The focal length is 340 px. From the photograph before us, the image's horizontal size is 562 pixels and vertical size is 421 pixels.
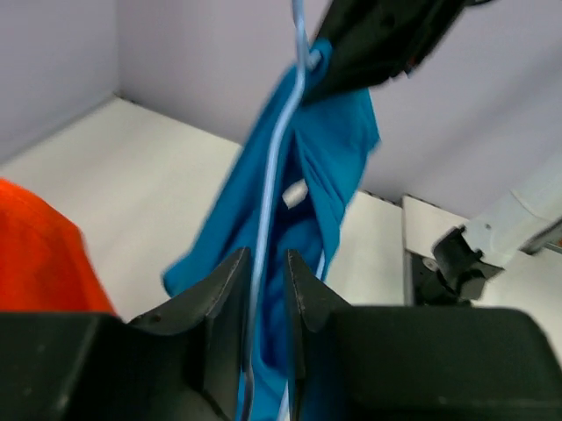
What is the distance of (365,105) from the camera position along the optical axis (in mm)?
254

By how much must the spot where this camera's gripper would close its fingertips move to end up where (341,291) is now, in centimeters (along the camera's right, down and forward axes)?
(10.9, 10.6, 40.8)

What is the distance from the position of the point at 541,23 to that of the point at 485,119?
170 millimetres

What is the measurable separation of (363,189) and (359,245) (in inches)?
8.83

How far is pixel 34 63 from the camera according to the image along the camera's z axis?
57.7 centimetres

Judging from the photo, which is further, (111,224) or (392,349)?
(111,224)

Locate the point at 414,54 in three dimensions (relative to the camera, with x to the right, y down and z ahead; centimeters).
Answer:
(8.7, -10.3, 21.6)

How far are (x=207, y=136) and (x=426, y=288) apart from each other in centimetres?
54.7

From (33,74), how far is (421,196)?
2.682 feet

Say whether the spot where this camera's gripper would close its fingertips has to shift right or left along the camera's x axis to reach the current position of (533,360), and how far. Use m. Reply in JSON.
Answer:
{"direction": "right", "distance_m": 0.029}

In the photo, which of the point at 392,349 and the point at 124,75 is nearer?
the point at 392,349

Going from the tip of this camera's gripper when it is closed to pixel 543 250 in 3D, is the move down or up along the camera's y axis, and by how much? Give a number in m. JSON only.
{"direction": "down", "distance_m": 0.064}

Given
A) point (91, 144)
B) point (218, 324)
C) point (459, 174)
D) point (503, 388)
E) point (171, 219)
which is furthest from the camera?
point (459, 174)

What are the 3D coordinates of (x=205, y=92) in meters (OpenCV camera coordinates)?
(-0.162, -0.280, 0.776)

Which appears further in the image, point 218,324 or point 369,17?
point 369,17

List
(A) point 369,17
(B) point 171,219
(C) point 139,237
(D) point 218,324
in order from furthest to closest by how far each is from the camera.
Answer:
(B) point 171,219 > (C) point 139,237 > (A) point 369,17 > (D) point 218,324

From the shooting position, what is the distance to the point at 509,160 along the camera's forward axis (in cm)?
70.4

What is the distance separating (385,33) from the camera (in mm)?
195

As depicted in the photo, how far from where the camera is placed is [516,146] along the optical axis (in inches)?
26.91

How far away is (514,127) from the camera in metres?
0.66

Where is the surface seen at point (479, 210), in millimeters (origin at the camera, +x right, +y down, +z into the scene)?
(470, -14, 793)

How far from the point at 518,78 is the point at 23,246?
0.76 metres

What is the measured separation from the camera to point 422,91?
26.13 inches

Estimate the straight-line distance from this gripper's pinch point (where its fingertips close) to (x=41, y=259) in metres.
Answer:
0.11

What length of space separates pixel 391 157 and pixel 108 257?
60.0cm

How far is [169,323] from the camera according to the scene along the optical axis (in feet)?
0.23

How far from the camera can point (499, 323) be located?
33 mm
